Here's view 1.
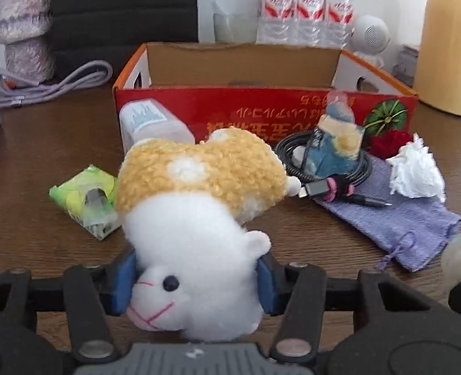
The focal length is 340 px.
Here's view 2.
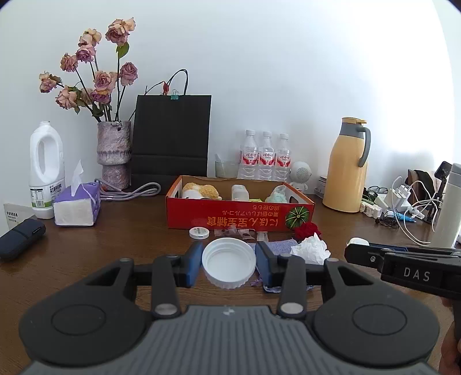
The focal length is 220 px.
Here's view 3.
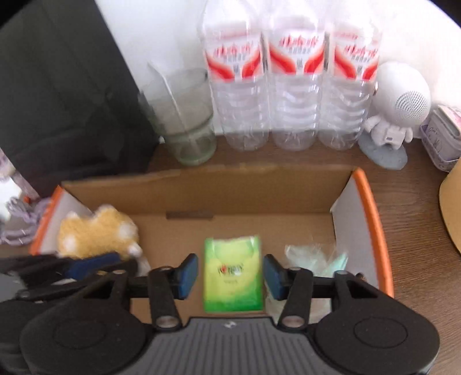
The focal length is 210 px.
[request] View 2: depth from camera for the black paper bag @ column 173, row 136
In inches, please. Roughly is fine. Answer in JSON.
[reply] {"value_in": 26}
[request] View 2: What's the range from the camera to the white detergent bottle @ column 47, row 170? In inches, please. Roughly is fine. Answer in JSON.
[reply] {"value_in": 16}
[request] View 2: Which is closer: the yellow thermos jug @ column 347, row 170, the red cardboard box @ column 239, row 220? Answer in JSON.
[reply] {"value": "red cardboard box"}
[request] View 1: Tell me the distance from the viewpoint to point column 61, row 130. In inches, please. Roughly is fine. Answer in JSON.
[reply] {"value_in": 15}
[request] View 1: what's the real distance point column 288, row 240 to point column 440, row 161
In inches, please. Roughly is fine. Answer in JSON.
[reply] {"value_in": 10}
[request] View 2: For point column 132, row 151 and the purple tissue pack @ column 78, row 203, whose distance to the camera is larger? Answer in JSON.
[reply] {"value": "point column 132, row 151"}
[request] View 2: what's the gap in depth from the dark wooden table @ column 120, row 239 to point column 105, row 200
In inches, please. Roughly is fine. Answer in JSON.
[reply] {"value_in": 8}
